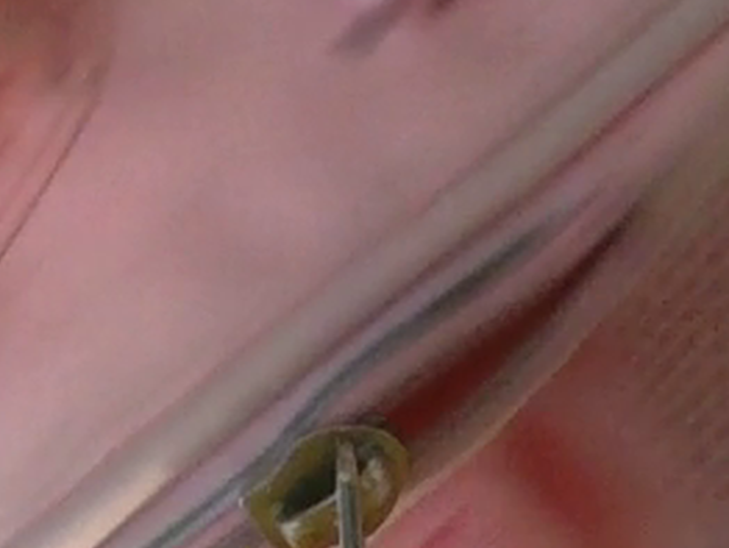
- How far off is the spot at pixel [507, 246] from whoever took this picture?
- 10.8 cm
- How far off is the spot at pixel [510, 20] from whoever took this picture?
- 10.6 cm
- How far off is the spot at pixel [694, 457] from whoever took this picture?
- 11.6 cm
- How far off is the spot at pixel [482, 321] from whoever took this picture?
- 11.0 cm
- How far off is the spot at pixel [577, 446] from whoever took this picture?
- 11.8 cm
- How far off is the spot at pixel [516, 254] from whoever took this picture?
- 10.8 cm
